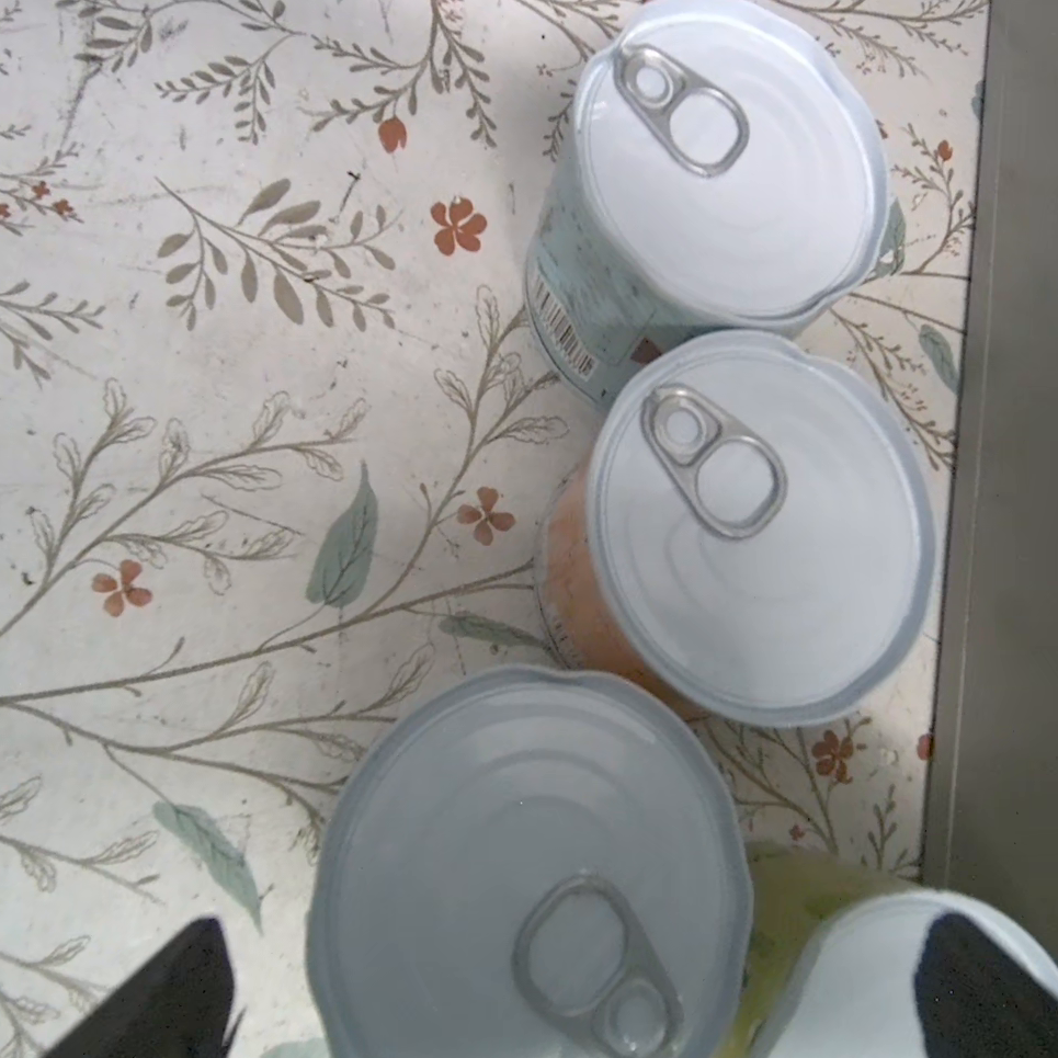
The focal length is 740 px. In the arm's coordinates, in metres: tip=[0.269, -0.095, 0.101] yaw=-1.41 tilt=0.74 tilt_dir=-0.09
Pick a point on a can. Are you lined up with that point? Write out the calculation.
Can: at (500, 848)
Going straight down, the gripper lands at: (526, 911)
Gap right in the image ≈ -0.004 m
Gap up in the image ≈ 0.010 m
Image right, in the arm's axes = (cos(yaw), sin(yaw)) = (cos(-1.41), sin(-1.41)) = (0.160, -0.987)
Image up, in the arm's axes = (-sin(yaw), cos(yaw)) = (0.987, 0.160)
Move = gap right · image right + gap up · image up = -0.004 · (0.160, -0.987) + 0.010 · (0.987, 0.160) = (0.009, 0.006) m
New position = tip + move = (0.269, -0.095) + (0.009, 0.006) = (0.278, -0.089) m
Length of the move = √(0.009² + 0.006²) = 0.011 m
Lined up (within 0.02 m)? 0.011 < 0.02, so yes
